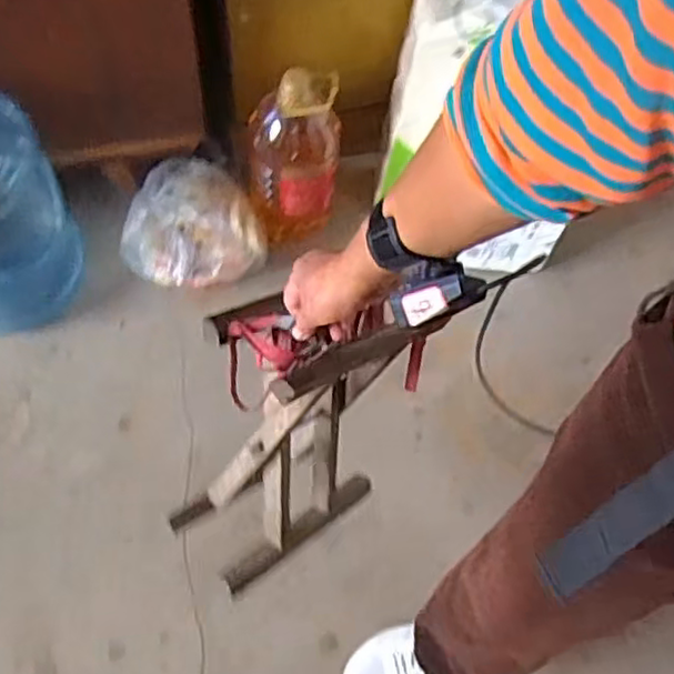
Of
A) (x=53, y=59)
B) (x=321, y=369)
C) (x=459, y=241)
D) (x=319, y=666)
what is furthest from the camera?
(x=53, y=59)

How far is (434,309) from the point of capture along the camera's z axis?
0.54 meters

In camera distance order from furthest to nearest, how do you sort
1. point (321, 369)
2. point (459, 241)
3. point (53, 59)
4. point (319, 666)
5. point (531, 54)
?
point (53, 59), point (319, 666), point (321, 369), point (459, 241), point (531, 54)

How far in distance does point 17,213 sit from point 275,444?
0.59 m

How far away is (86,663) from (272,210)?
79.2 centimetres

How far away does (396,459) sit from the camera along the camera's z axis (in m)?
1.23

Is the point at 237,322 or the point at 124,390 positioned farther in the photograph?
the point at 124,390

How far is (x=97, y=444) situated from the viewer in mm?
1206

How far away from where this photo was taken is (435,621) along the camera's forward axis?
3.083 ft

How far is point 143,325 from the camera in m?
1.31

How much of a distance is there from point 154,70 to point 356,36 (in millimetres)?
376

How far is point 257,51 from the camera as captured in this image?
48.65 inches

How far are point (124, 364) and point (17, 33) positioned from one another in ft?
1.84

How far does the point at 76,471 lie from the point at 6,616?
223 mm

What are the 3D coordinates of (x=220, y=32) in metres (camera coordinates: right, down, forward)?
(-0.190, -0.497, 1.190)

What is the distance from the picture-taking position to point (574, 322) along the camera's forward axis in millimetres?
1332

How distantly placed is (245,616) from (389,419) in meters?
0.37

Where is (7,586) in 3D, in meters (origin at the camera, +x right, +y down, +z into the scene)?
(-0.458, 0.343, 1.051)

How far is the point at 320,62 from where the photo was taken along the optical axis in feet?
4.25

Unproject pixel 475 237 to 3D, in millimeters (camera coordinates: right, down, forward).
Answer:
(93, -69, 504)

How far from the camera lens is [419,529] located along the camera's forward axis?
1.21 metres

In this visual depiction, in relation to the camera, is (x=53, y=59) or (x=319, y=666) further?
(x=53, y=59)
